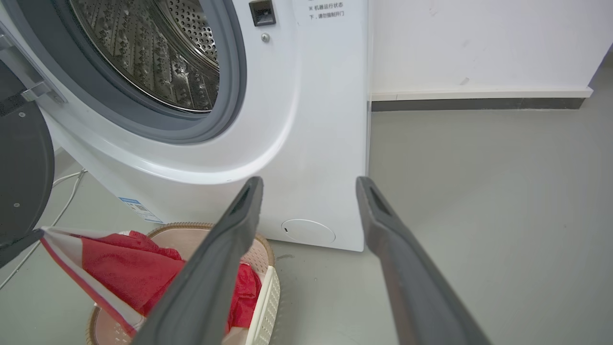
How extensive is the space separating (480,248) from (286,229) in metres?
0.415

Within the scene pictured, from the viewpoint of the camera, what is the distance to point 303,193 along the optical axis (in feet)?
1.279

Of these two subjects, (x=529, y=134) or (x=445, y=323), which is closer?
(x=445, y=323)

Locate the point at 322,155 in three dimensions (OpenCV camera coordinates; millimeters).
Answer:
(23, -19, 318)

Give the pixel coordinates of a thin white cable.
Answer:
(74,189)

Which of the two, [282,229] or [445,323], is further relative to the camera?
[282,229]

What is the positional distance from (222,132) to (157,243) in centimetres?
30.9

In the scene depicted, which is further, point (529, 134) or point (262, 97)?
point (529, 134)

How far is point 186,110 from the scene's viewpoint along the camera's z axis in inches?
17.74

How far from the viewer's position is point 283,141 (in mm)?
314

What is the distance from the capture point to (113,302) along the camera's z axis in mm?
287

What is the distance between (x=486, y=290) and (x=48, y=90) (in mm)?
856

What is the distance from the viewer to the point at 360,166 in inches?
12.57

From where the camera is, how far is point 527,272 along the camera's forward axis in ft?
1.440

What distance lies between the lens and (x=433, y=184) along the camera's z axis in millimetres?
628

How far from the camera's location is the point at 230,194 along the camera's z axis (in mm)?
440

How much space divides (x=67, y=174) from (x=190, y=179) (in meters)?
0.989

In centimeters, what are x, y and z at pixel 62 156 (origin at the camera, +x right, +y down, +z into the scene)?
(-114.0, -6.3, 105.3)
